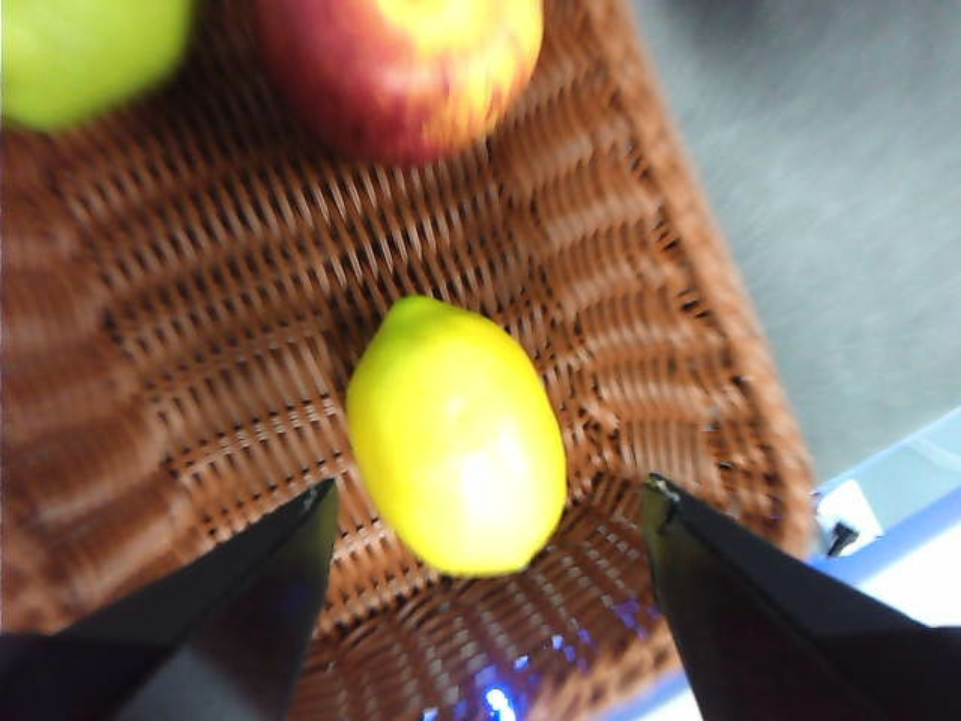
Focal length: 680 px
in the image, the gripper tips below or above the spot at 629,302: below
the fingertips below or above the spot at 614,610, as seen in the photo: above
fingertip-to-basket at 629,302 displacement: 4.3 cm right, 1.4 cm up and 9.1 cm forward
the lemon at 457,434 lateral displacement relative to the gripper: 0.9 cm left
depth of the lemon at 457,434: 17.6 cm
